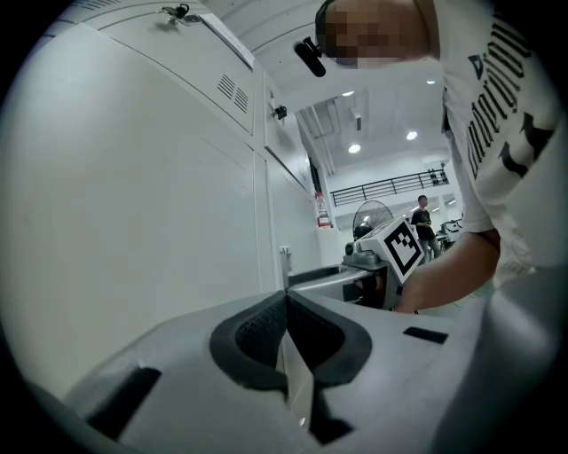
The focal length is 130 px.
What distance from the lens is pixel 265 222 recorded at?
0.598 ft

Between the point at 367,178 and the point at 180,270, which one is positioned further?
the point at 367,178

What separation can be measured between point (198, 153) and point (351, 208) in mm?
6392

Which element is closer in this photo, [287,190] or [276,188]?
[276,188]

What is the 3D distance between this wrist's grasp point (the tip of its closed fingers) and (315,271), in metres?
0.10

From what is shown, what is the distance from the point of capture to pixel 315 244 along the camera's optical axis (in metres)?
0.39

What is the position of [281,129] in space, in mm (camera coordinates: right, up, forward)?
(-6, 263, 322)

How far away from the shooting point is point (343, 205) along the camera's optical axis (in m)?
5.82

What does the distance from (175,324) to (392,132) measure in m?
6.94

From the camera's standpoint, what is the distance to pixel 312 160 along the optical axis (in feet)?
16.41

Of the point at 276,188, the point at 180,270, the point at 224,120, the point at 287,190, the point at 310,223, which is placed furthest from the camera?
the point at 310,223

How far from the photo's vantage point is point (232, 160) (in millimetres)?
143

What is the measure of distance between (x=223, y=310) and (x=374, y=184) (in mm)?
6889

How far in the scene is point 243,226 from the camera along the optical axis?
143 millimetres

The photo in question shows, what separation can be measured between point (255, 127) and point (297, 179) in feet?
0.59

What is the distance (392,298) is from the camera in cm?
12.3

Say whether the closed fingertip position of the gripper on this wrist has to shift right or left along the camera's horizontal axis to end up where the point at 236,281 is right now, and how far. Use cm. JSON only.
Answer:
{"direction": "left", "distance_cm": 5.3}

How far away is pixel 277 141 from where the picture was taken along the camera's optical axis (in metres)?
0.28

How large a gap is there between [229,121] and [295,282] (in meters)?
0.24

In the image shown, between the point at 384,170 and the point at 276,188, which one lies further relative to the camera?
the point at 384,170

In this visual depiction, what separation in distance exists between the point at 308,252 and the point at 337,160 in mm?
6488

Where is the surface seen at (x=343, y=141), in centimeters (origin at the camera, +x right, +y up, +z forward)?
(232.7, 330.2, 454.5)

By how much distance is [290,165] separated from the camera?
1.057 feet

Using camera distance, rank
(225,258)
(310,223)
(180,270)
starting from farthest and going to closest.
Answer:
(310,223) → (225,258) → (180,270)

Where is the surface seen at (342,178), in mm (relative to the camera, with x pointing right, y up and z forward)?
(2741, 2186, 5857)

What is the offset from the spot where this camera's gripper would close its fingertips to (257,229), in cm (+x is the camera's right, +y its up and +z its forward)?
(-4.0, 4.8, 5.4)

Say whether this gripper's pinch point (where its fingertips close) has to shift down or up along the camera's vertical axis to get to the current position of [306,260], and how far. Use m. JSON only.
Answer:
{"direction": "down", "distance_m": 0.027}
